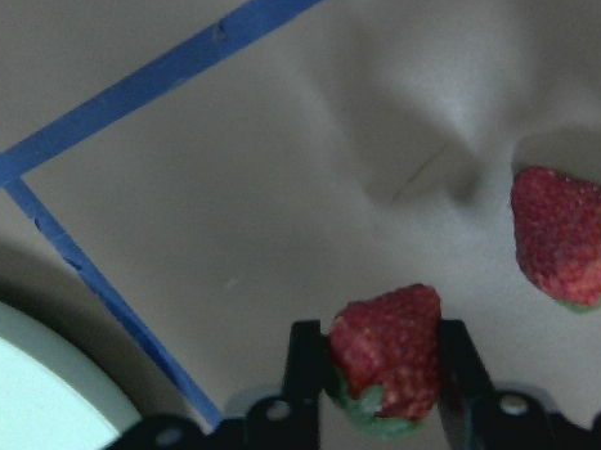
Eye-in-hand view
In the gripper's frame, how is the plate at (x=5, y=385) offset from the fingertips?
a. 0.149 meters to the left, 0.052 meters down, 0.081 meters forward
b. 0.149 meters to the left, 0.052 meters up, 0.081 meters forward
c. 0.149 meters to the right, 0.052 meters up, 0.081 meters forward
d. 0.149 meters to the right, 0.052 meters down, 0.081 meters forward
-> a
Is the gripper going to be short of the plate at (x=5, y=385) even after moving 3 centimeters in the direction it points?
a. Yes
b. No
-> a
